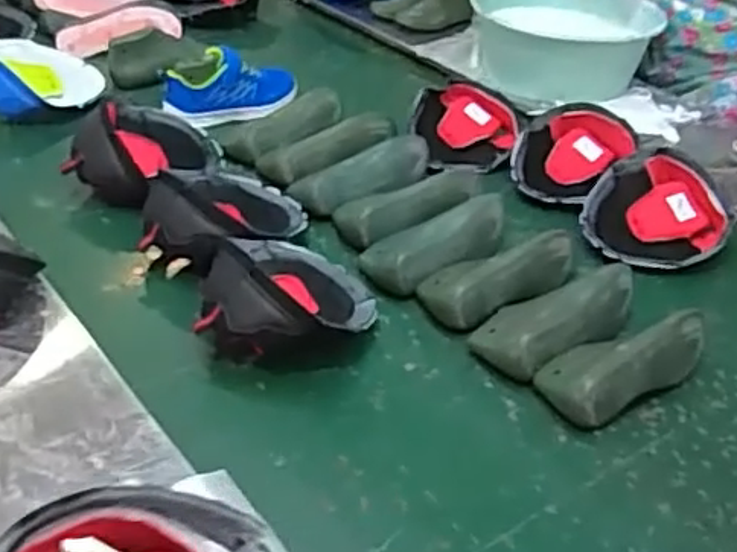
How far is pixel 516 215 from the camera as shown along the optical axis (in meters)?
1.12

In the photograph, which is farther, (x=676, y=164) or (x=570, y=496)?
(x=676, y=164)

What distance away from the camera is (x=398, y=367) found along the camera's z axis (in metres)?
0.85

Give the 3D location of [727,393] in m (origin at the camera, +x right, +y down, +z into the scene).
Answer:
(0.358, 0.117, 0.856)

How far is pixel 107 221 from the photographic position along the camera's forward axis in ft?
3.42

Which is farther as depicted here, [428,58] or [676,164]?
[428,58]

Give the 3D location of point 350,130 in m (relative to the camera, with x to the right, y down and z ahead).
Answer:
(-0.023, -0.197, 1.153)

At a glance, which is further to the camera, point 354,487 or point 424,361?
point 424,361

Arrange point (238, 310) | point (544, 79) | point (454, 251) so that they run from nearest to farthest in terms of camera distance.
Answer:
point (238, 310)
point (454, 251)
point (544, 79)

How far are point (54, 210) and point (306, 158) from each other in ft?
1.05

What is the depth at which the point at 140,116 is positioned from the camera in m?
1.14

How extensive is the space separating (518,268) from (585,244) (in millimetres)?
176

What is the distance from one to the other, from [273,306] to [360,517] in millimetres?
205

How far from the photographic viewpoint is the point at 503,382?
838 millimetres

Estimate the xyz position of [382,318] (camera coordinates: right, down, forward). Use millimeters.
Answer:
(16, 44, 907)

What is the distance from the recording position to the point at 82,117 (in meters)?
1.22

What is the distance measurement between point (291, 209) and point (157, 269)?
0.18 m

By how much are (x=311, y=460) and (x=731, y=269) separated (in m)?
0.60

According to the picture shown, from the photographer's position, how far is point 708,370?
0.88 m

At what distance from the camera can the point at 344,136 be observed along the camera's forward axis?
3.765 ft

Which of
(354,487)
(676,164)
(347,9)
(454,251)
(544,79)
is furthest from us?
(347,9)

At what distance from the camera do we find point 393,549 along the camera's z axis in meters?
0.66

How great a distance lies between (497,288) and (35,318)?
459 millimetres
